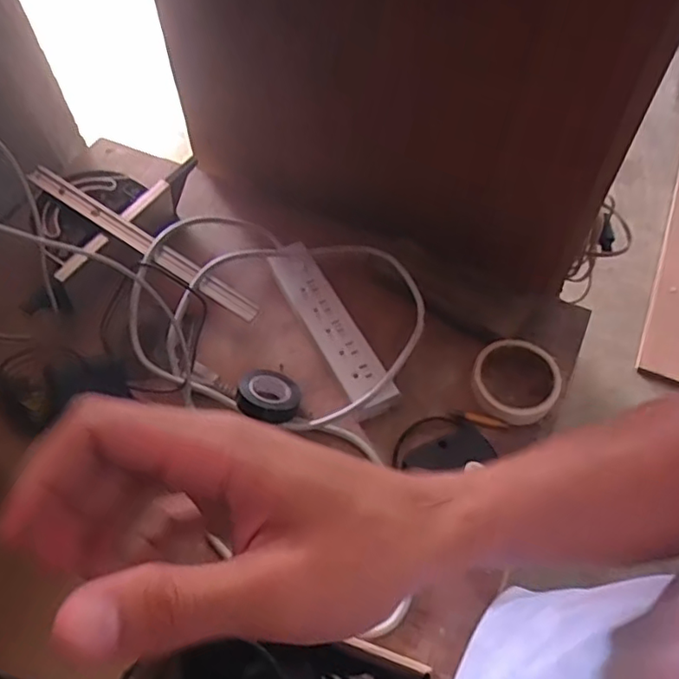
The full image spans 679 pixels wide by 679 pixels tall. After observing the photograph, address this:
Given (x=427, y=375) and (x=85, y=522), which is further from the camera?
(x=427, y=375)

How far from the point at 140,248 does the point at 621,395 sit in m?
1.356

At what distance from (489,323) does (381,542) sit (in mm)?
508

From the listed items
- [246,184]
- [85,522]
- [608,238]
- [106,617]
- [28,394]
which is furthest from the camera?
[608,238]

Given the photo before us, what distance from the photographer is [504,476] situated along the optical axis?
10.00 inches

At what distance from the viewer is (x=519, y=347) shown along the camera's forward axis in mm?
652

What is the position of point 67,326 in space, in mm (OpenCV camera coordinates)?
(-316, -15, 708)

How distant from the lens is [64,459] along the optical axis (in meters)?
0.197

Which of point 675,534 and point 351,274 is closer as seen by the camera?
point 675,534

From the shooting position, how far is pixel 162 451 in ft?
0.655

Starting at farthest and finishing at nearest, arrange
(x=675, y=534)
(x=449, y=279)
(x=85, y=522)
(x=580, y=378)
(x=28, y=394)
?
(x=580, y=378) → (x=449, y=279) → (x=28, y=394) → (x=675, y=534) → (x=85, y=522)

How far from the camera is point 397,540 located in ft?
0.666

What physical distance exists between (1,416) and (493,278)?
1.875ft

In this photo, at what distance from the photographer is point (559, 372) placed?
65.0 centimetres

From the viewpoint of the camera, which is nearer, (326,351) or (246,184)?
(326,351)

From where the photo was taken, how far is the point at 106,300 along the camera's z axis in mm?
708

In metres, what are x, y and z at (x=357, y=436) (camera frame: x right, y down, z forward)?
(0.018, 0.099, 0.615)

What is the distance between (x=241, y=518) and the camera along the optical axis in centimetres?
19.5

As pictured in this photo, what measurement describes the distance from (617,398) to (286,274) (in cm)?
121.0

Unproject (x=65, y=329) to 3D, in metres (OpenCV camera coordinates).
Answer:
(-0.320, -0.012, 0.708)

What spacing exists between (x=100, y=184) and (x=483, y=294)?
0.481 m

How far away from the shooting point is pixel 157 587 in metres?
0.172

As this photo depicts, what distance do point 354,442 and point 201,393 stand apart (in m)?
0.164
